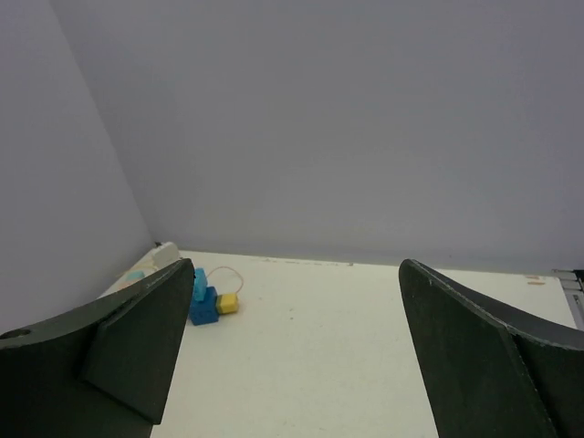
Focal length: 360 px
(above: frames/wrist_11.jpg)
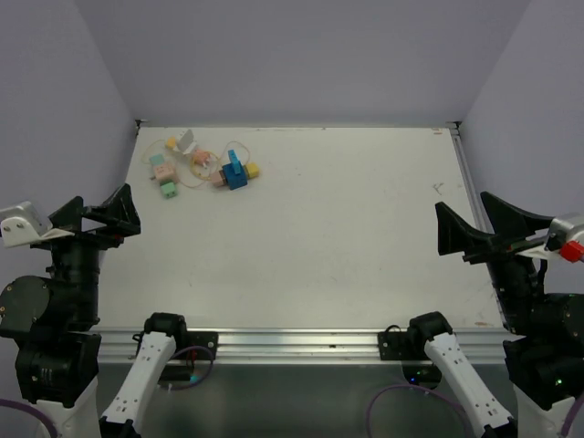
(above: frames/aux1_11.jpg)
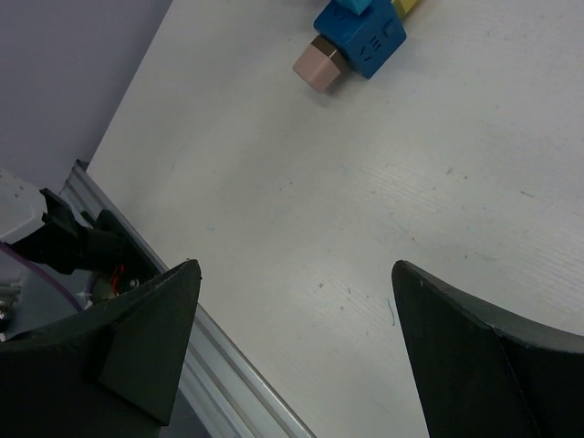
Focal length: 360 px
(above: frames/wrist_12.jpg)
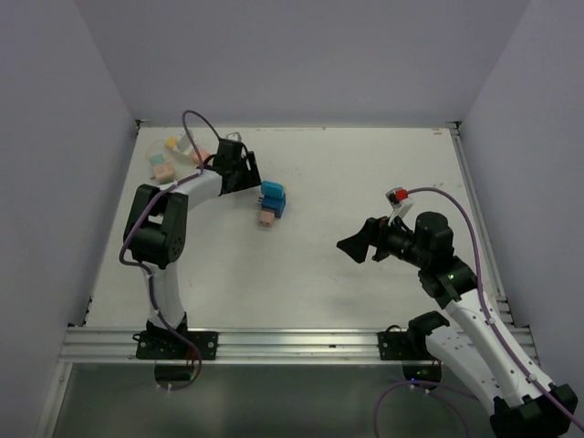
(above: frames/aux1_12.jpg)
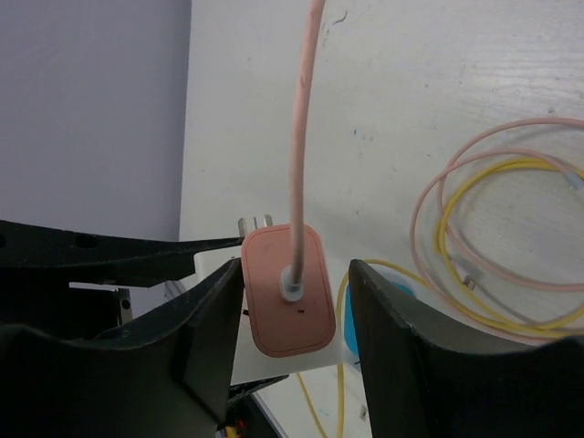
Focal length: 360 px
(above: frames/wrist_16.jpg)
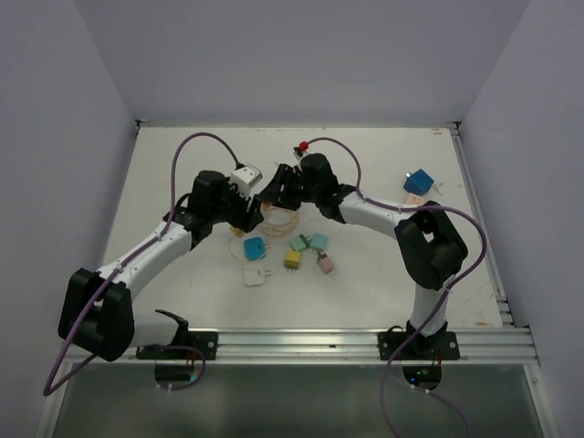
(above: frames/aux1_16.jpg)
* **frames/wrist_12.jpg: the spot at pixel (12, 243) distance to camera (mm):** 418
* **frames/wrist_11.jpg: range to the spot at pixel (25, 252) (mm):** 829
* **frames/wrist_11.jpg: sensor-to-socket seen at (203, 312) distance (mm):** 793
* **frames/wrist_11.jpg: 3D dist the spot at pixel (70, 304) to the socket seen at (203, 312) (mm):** 417
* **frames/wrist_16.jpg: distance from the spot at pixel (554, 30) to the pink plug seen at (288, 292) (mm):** 182
